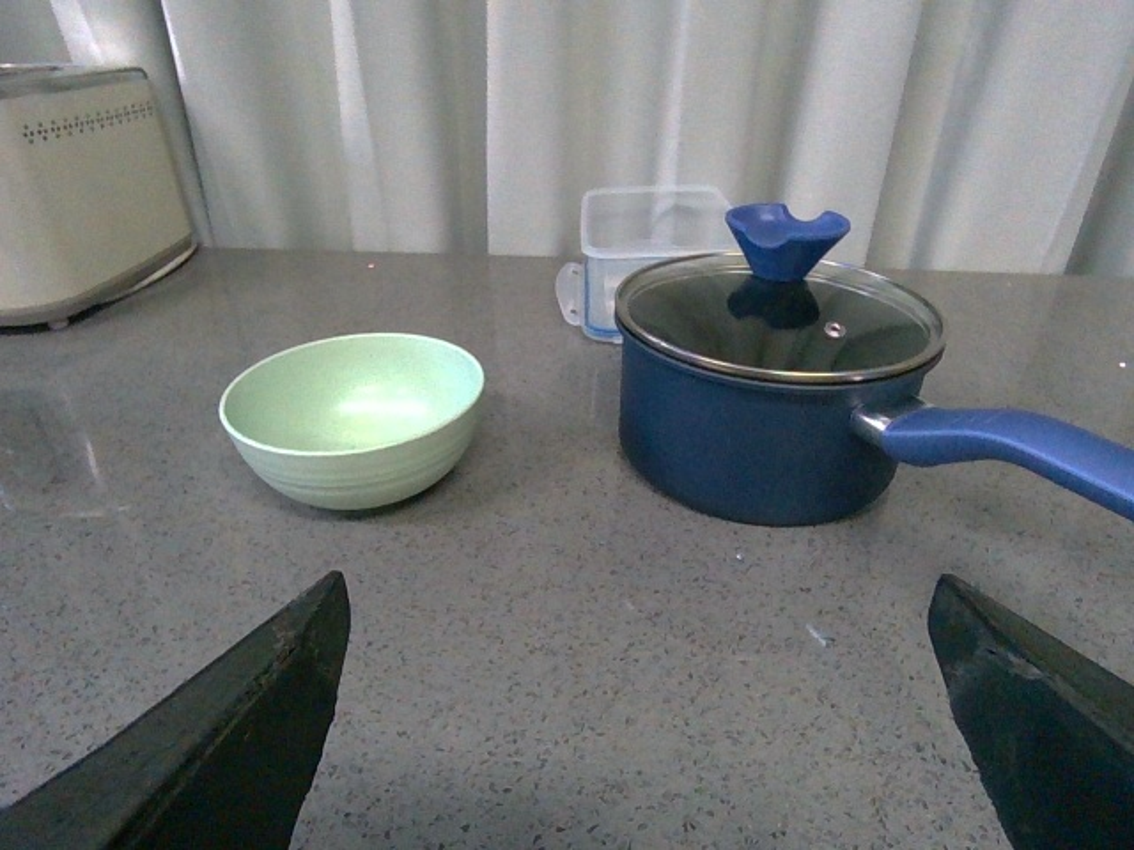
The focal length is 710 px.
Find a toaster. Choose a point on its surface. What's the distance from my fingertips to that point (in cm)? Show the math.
Where the fingertips would meet: at (623, 592), depth: about 10.0 cm
Toaster: at (96, 225), depth: about 59.8 cm
Ahead = object depth - fingertip depth = 59.8 - 10.0 = 49.8 cm
Right of the fingertips: about -41.1 cm
Down from the fingertips: about -20.1 cm
Distance = sqrt(ahead^2 + right^2 + down^2) = sqrt(49.8^2 + (-41.1)^2 + (-20.1)^2) = 67.6 cm
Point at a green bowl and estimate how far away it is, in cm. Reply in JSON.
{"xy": [360, 420], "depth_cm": 42.5}
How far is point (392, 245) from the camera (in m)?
0.75
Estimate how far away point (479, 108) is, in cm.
69.0
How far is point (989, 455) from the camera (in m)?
0.27
